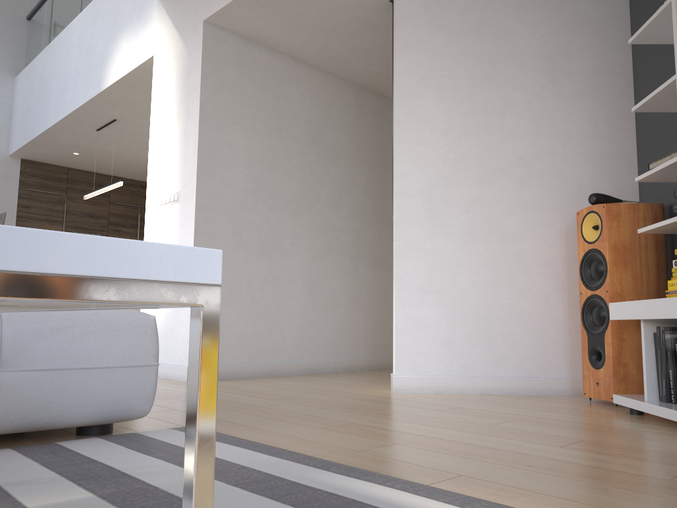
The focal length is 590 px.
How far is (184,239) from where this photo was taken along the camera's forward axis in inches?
159

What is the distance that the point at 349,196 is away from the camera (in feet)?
16.5

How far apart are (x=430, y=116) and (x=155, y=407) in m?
2.24

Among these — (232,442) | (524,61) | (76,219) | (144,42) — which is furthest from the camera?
(76,219)

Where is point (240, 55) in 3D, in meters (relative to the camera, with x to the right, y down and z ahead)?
(-0.72, -1.47, 4.34)

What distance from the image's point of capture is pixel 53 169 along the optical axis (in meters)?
7.96

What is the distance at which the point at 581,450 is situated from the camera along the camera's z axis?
1.82 m

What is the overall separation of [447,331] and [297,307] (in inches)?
58.5

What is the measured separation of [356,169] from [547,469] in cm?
379

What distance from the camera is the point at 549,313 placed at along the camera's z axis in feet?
11.1

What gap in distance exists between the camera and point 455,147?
3511 millimetres

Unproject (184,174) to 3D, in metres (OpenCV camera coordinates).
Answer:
(-1.08, -0.56, 4.12)

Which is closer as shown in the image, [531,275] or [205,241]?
[531,275]

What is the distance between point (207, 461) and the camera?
51 centimetres

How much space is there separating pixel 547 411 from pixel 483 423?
1.70 feet

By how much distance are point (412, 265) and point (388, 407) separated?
96 centimetres

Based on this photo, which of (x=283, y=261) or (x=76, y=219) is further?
(x=76, y=219)

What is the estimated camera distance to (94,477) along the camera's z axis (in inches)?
54.7

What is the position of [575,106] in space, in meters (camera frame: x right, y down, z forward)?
(1.42, -0.88, 3.52)

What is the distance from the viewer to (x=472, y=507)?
1.19 m

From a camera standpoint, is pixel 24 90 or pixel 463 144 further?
pixel 24 90

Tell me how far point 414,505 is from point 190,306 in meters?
0.87

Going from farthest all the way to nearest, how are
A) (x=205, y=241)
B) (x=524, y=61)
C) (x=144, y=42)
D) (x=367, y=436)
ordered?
(x=144, y=42)
(x=205, y=241)
(x=524, y=61)
(x=367, y=436)
